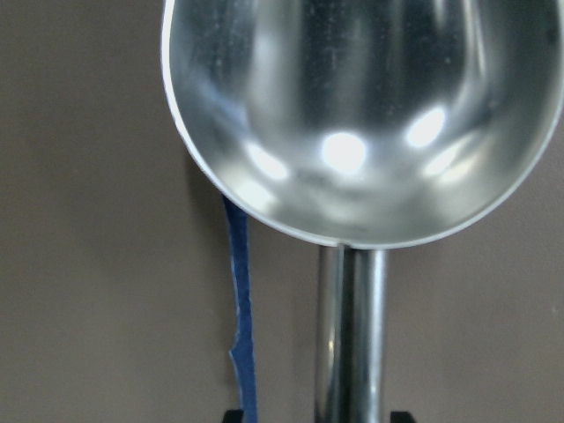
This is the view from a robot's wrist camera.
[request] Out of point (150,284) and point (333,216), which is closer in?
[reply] point (333,216)
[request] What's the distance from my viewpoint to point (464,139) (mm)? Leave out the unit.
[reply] 125
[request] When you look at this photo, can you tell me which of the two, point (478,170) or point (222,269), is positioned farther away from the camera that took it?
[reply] point (222,269)
